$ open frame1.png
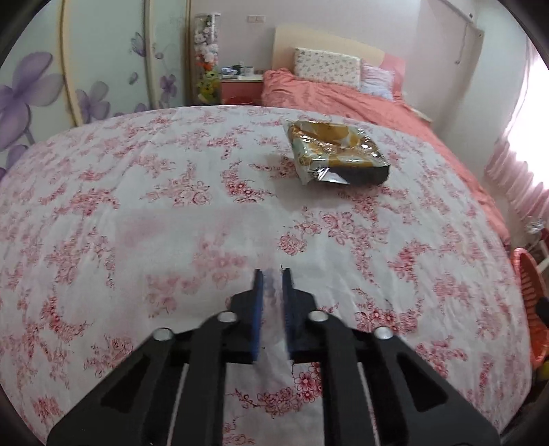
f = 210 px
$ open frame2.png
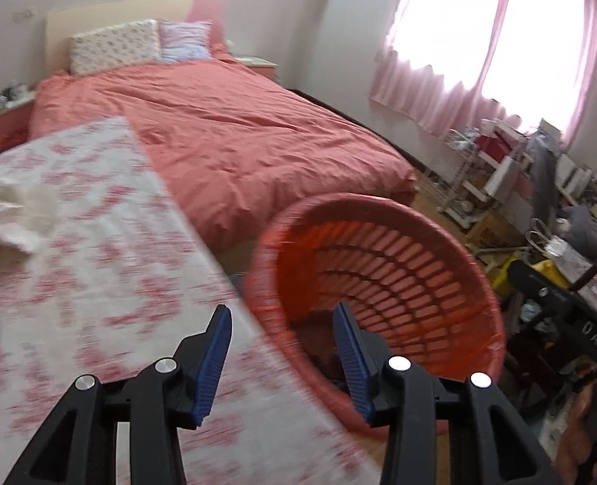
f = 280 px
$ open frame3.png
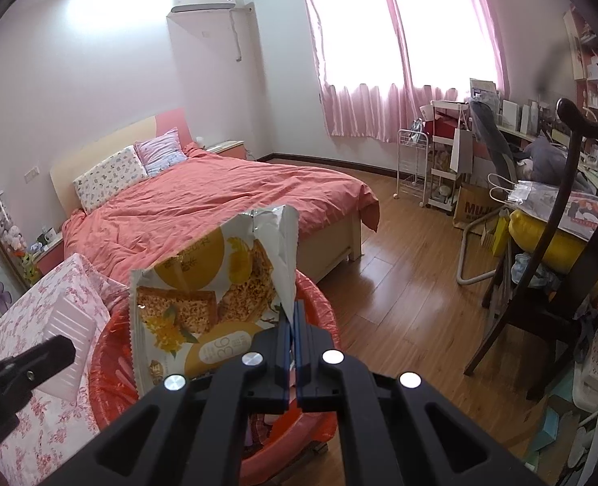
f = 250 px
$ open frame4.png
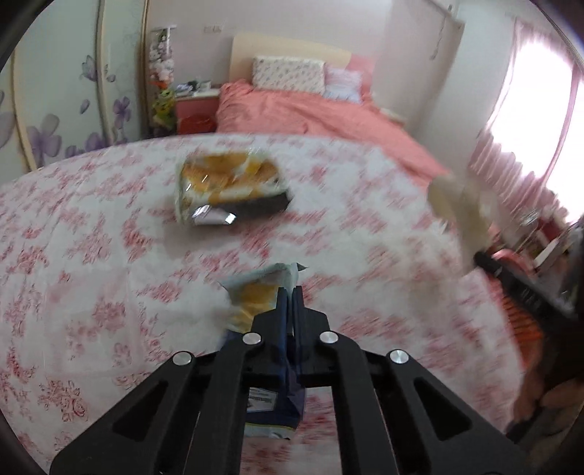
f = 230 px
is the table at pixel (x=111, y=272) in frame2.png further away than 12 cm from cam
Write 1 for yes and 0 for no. 1
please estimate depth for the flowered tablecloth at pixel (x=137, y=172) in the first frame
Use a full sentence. The estimated depth of the flowered tablecloth at pixel (x=137, y=172) in the first frame from the camera is 20.2 cm.
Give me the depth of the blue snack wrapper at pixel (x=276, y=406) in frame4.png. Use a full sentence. From where the picture was taken, the blue snack wrapper at pixel (x=276, y=406) in frame4.png is about 7.7 cm away.
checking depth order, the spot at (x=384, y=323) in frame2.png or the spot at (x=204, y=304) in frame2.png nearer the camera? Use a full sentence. Of the spot at (x=384, y=323) in frame2.png and the spot at (x=204, y=304) in frame2.png, the camera is closer to the spot at (x=204, y=304) in frame2.png.
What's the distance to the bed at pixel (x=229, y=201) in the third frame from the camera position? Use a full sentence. The bed at pixel (x=229, y=201) in the third frame lies at roughly 111.5 cm from the camera.
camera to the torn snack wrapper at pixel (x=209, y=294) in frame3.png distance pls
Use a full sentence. Along the camera's viewing axis, the torn snack wrapper at pixel (x=209, y=294) in frame3.png is 13.3 cm out.
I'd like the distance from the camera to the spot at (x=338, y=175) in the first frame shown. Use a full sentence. In camera coordinates, the spot at (x=338, y=175) in the first frame shown has a depth of 19.3 cm.
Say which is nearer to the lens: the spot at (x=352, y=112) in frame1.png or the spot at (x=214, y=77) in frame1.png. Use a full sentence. Depth-wise, of the spot at (x=352, y=112) in frame1.png and the spot at (x=214, y=77) in frame1.png, the nearer is the spot at (x=352, y=112) in frame1.png.
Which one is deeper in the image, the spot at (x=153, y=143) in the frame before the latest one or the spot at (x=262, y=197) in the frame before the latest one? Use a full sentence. Of the spot at (x=262, y=197) in the frame before the latest one and the spot at (x=153, y=143) in the frame before the latest one, the camera is farther from the spot at (x=153, y=143) in the frame before the latest one.
